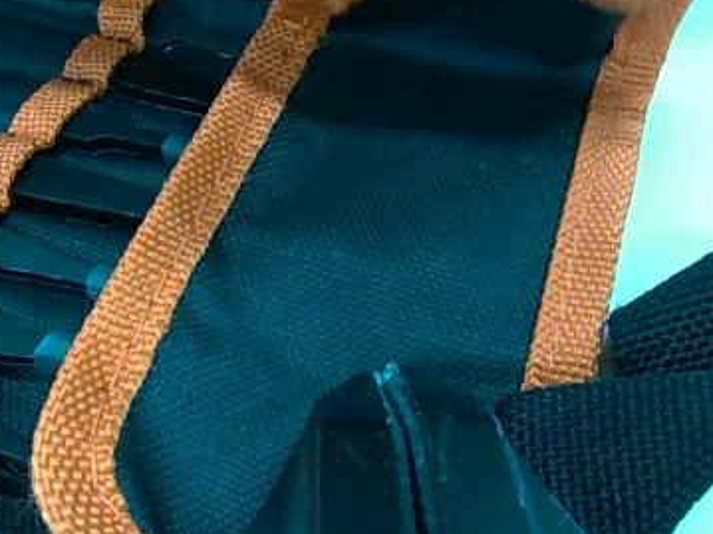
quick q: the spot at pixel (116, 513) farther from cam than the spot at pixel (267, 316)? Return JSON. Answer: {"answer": false}
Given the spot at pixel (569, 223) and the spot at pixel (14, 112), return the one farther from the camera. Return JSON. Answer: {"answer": "spot at pixel (14, 112)"}
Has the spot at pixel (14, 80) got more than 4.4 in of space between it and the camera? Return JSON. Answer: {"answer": true}
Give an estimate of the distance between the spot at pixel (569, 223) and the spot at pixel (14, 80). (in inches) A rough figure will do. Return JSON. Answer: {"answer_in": 4}
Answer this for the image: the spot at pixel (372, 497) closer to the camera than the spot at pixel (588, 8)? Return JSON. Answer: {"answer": true}
